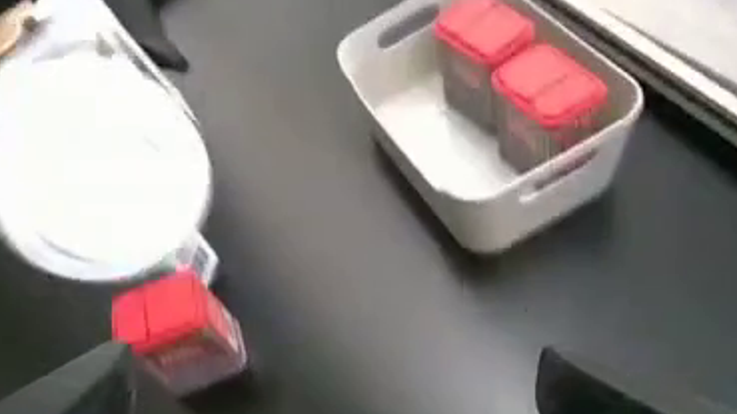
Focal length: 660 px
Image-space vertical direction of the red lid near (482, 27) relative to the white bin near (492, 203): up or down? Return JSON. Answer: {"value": "up"}
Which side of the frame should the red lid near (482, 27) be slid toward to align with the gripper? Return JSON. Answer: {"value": "left"}
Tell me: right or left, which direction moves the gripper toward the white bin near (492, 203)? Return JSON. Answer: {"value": "right"}
